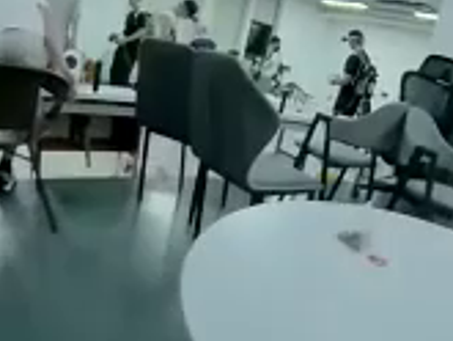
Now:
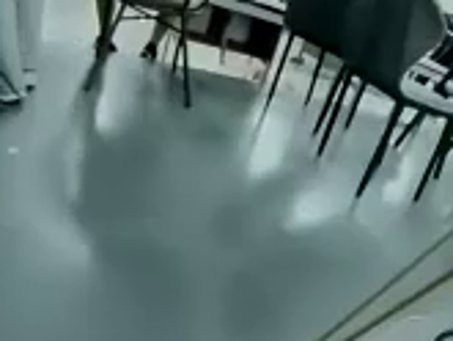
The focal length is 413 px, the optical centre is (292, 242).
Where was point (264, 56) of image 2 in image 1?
[131, 149]
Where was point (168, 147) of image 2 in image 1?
[45, 281]
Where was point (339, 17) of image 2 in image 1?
[184, 113]
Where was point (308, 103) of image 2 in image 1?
[181, 191]
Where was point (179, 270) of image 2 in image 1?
out of view
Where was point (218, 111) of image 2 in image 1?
[86, 230]
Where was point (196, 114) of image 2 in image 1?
[64, 238]
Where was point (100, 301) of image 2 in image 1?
out of view
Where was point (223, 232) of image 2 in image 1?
out of view
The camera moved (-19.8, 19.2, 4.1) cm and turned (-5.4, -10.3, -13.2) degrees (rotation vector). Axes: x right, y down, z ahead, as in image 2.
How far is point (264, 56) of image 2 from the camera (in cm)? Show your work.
Same point in image 1: (131, 149)
Lens distortion: too large to triangulate
Estimated depth ≈ 259.0 cm
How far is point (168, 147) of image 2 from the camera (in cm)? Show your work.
Same point in image 1: (45, 281)
Lens distortion: too large to triangulate
Estimated depth ≈ 139.2 cm
